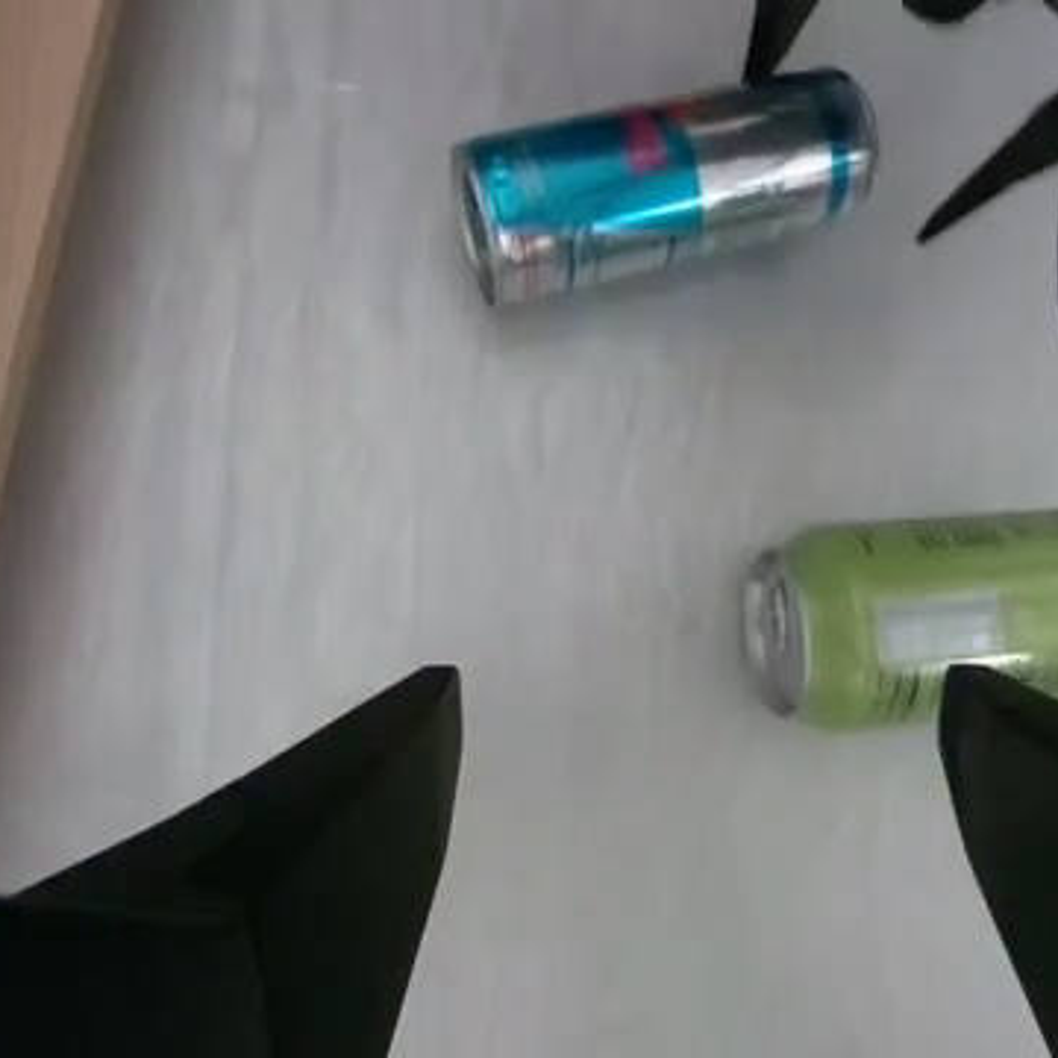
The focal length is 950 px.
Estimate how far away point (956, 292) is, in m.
0.364
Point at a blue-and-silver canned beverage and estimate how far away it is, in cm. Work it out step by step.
Location: (612, 192)
Edges: (465, 226), (874, 143)
Size in the image = sqrt((874 - 465)^2 + (226 - 143)^2) = 417 px
Actual size: about 13.2 cm
Depth = focal length * actual size / size in the image = 950 * 13.2 / 417 = 30.1 cm
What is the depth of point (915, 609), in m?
0.274
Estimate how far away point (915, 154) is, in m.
0.369
